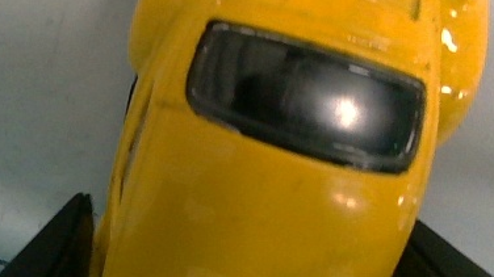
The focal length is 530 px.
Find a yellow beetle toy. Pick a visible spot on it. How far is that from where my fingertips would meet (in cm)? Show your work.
Where the fingertips would meet: at (218, 196), depth ≈ 10.2 cm
Yellow beetle toy: at (279, 159), depth ≈ 6.5 cm
Ahead = object depth - fingertip depth = 6.5 - 10.2 = -3.7 cm
Right of the fingertips ≈ 0.4 cm
Down from the fingertips ≈ -1.2 cm
Distance = √(ahead² + right² + down²) = √((-3.7)² + 0.4² + (-1.2)²) = 3.9 cm
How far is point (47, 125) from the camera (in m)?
0.11
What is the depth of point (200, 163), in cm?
6.7
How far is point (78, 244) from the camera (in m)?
0.09
